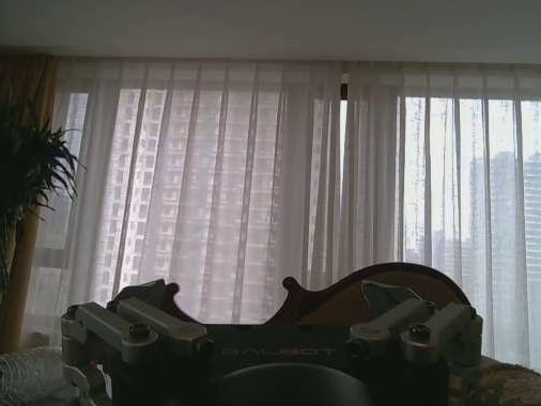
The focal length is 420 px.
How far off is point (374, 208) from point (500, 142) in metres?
0.854

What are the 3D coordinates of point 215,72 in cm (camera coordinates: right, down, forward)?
(-36.8, -87.6, 275.4)

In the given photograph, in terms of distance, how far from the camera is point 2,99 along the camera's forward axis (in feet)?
8.475

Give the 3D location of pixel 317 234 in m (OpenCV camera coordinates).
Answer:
(0.277, 0.188, 2.547)

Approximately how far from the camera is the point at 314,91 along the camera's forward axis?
269.8 cm

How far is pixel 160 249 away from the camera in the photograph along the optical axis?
101.29 inches

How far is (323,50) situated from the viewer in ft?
7.979

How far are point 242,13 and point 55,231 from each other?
1.818 m

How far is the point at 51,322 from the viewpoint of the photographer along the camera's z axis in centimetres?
257.4

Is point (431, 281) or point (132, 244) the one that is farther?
point (132, 244)

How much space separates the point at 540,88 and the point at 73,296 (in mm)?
3144

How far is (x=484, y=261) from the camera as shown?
2.461 metres

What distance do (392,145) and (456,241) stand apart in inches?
26.62

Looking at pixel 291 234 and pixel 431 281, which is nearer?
pixel 431 281

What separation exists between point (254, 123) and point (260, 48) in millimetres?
463

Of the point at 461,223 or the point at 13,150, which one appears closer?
the point at 13,150

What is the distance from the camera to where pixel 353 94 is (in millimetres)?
2703

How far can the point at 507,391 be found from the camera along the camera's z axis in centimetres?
131.9

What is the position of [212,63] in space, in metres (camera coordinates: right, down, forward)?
(-0.391, -0.938, 2.763)

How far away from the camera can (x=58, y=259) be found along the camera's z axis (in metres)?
2.635

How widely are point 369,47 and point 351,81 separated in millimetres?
361
